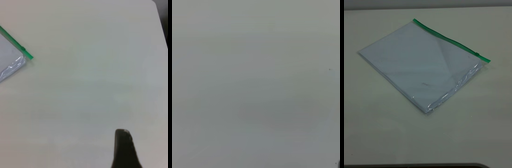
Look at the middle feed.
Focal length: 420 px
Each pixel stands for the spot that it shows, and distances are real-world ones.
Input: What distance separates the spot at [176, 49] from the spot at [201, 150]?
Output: around 142 millimeters
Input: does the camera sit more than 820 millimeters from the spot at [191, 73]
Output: no
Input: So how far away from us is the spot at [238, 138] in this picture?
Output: around 484 millimeters
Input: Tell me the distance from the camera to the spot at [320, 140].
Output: around 476 millimeters
